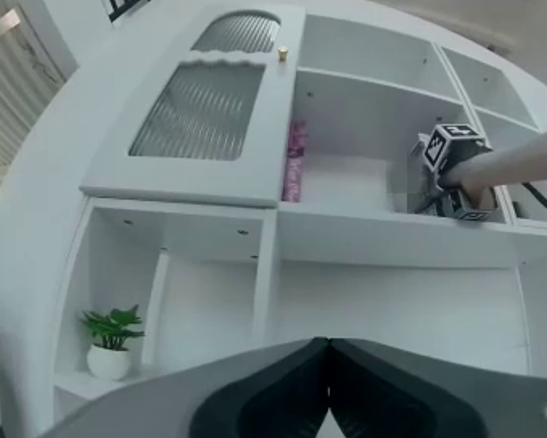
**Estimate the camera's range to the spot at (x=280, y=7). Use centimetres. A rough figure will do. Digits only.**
56

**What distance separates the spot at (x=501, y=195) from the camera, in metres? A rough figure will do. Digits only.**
0.32

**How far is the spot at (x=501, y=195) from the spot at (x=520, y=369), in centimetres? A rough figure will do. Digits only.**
50

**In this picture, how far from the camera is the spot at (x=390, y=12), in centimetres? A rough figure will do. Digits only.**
123

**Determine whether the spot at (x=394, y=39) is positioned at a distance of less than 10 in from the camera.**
No.

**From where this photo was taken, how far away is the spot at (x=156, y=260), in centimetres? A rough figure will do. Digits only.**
52

